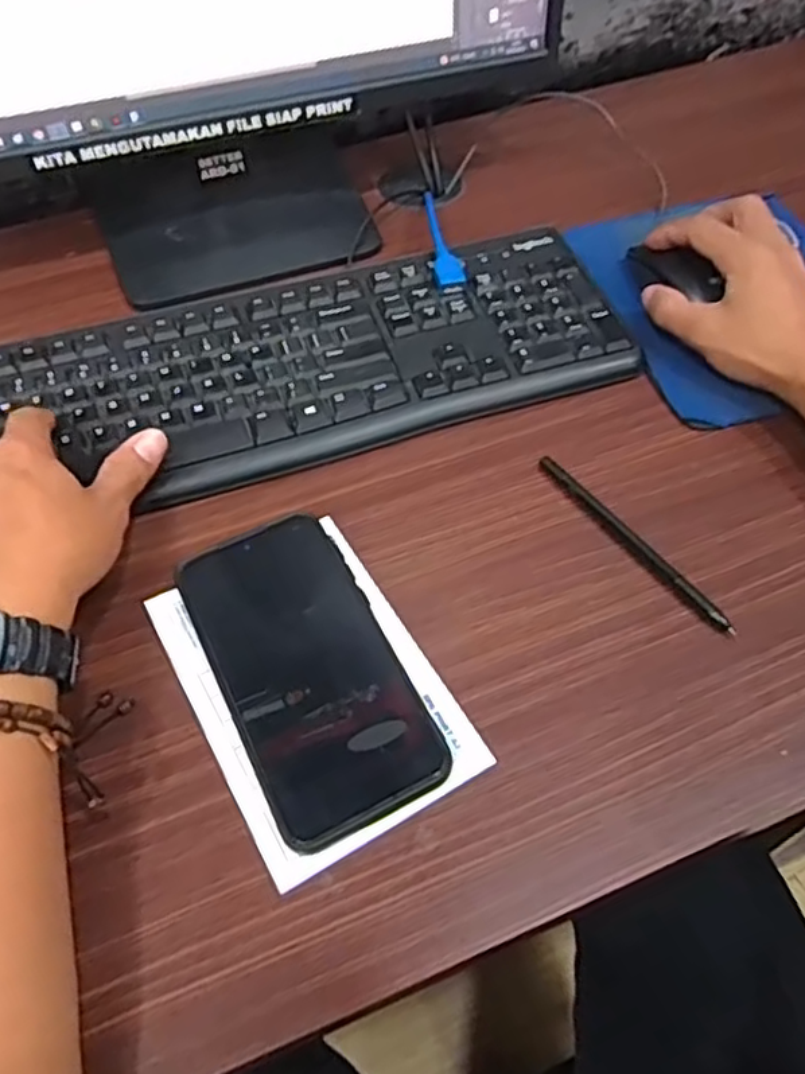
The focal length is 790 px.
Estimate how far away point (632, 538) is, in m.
0.416
